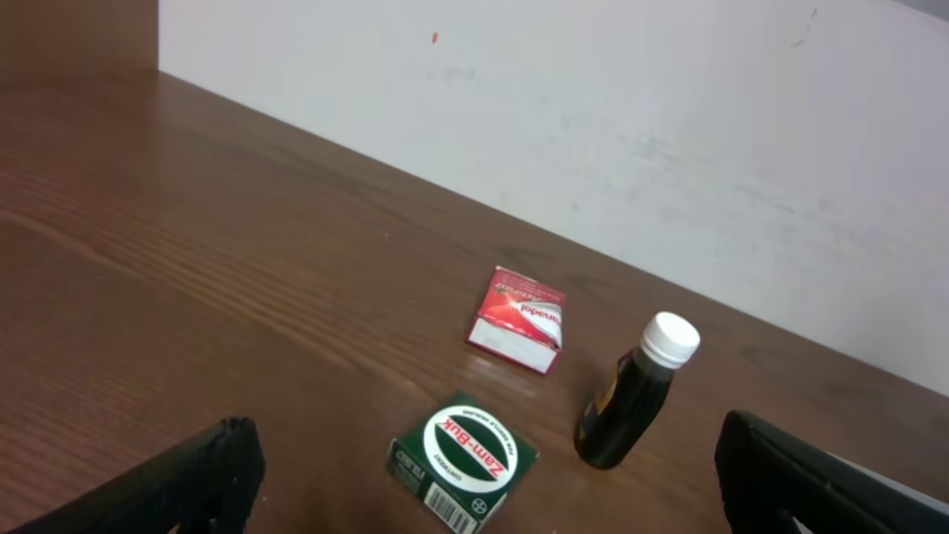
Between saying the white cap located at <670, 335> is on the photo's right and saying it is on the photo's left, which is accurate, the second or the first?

the first

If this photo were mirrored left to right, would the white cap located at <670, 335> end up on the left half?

yes

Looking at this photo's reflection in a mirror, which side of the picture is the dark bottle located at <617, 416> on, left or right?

left

